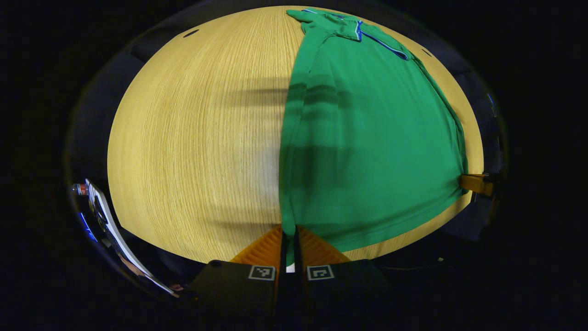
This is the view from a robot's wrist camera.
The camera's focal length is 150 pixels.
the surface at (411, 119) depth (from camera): 15.9 cm
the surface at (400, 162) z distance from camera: 16.2 cm
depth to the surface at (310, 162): 16.1 cm
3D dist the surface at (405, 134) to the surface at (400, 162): 4.8 cm
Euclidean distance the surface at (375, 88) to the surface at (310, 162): 16.0 cm
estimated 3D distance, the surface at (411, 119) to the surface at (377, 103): 6.7 cm
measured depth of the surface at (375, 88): 16.0 cm
